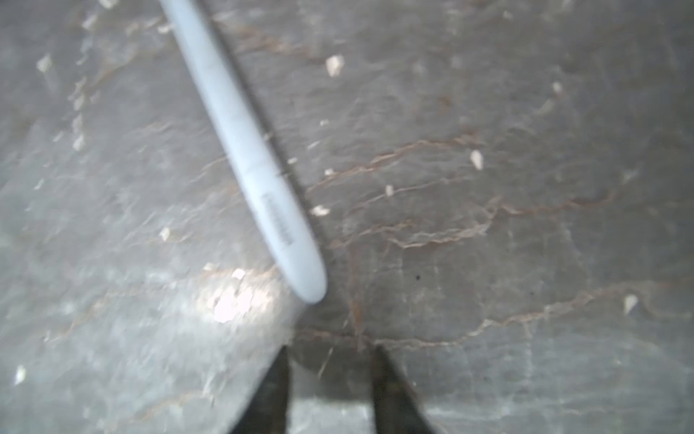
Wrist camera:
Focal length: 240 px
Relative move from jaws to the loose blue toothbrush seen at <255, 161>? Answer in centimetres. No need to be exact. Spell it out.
left three centimetres / up seven centimetres / forward three centimetres
